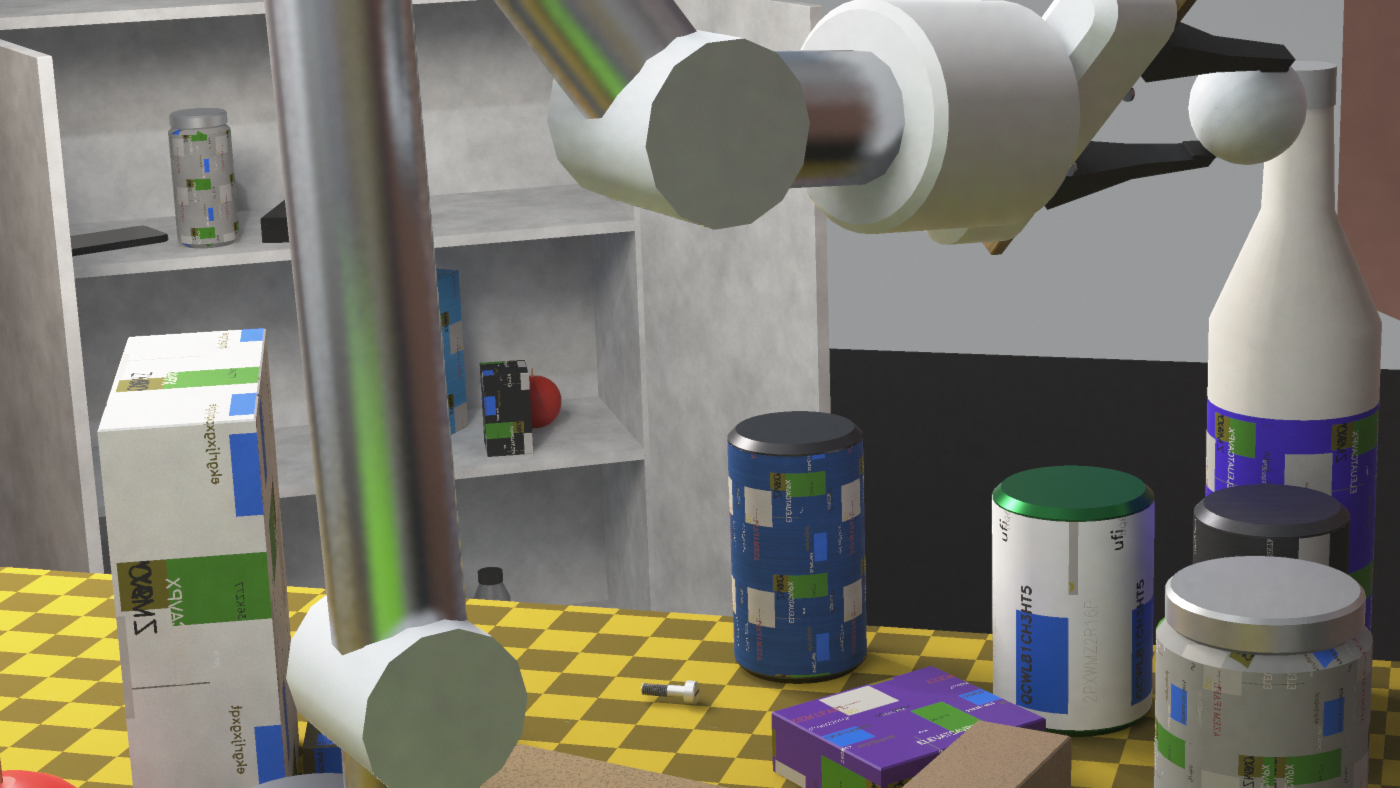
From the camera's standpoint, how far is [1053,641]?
45.68 inches

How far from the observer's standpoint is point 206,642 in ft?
3.359

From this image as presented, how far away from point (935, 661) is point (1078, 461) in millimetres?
3555

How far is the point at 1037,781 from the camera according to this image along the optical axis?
104.2cm

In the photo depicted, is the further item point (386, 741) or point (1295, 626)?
point (1295, 626)

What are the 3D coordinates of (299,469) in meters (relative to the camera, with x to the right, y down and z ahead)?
(-0.462, 0.087, 2.953)

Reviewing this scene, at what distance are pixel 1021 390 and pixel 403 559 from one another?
4609 mm

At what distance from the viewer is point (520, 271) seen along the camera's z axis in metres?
3.156

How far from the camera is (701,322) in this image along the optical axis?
2.831m

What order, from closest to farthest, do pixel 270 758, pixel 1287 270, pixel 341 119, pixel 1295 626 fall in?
pixel 341 119 < pixel 1295 626 < pixel 270 758 < pixel 1287 270

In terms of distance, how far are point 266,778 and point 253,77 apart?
2.074 m

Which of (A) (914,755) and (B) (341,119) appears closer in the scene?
(B) (341,119)

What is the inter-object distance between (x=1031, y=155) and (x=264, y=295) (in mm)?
2401

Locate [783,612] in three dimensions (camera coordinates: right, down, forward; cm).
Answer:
(4.0, 10.6, 123.6)

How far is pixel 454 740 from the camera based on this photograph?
28.99 inches

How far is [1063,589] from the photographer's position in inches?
45.37

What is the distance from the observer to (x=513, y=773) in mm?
1102
